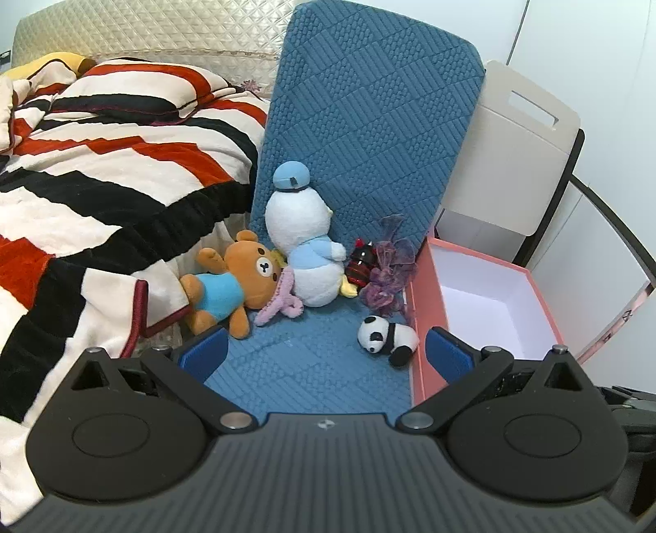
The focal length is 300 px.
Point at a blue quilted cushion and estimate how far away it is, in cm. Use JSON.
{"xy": [312, 369], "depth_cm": 47.6}
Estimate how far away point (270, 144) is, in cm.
56.9
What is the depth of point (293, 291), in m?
0.548
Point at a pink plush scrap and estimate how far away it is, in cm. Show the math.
Pixel: (279, 304)
Opposite edges: (272, 296), (301, 313)
Size in the image = √((301 − 272)² + (313 − 296)²) = 34 px
Real size ≈ 5.9 cm
Depth = focal length × real size / size in the image = 300 × 5.9 / 34 = 52.1 cm
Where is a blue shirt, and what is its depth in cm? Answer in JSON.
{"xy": [234, 283], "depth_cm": 49.2}
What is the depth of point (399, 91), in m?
0.476
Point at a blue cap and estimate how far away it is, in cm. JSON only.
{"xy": [292, 176], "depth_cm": 54.5}
